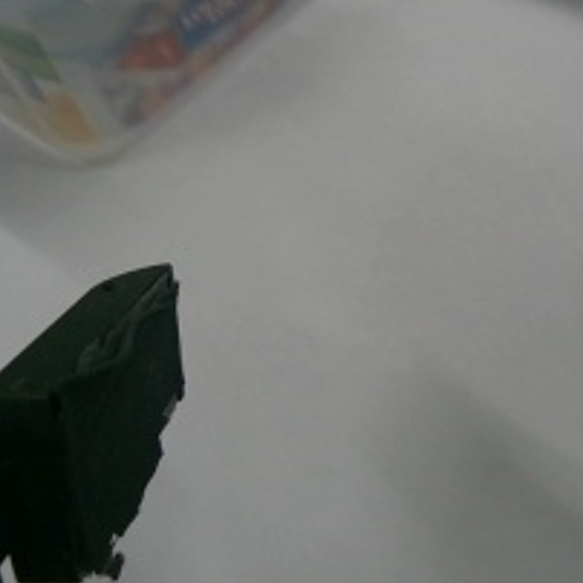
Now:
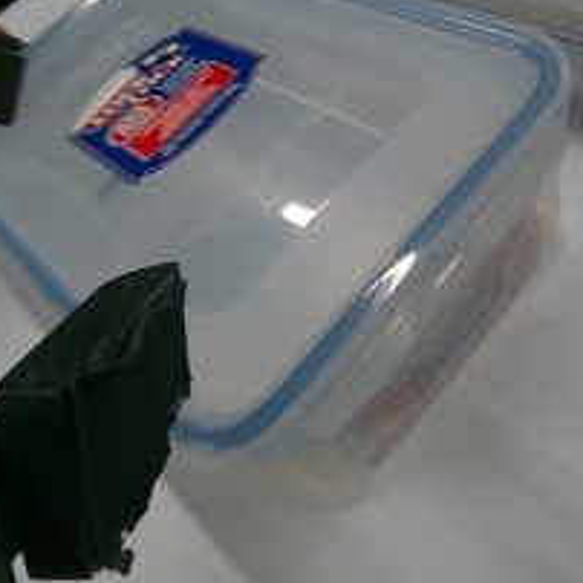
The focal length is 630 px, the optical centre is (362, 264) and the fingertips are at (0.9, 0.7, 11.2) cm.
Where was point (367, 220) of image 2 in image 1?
out of view
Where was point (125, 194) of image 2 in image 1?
out of view
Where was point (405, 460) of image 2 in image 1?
[168, 135]
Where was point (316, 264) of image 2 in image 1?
out of view
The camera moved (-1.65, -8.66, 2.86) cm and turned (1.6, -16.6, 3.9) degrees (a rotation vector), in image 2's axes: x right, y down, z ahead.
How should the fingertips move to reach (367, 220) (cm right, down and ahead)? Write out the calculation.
Same point in image 1: out of view, so can't triangulate
Estimated depth ≈ 13.6 cm
Right of the camera = (x - centre x) · depth / focal length = (367 - 362) · 13.6 / 630 = 0.1 cm
Down from the camera = (y - centre y) · depth / focal length = (220 - 264) · 13.6 / 630 = -0.9 cm
Offset = (right, down, depth) - fingertips = (0.1, -0.9, 13.6) - (0.9, 0.7, 11.2) = (-0.8, -1.6, 2.4) cm
Is that point where the fingertips would close? no
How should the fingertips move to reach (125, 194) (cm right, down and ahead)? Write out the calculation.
Same point in image 1: out of view, so can't triangulate
Estimated depth ≈ 16.4 cm
Right of the camera = (x - centre x) · depth / focal length = (125 - 362) · 16.4 / 630 = -6.2 cm
Down from the camera = (y - centre y) · depth / focal length = (194 - 264) · 16.4 / 630 = -1.8 cm
Offset = (right, down, depth) - fingertips = (-6.2, -1.8, 16.4) - (0.9, 0.7, 11.2) = (-7.1, -2.5, 5.2) cm
Is that point where the fingertips would close? no
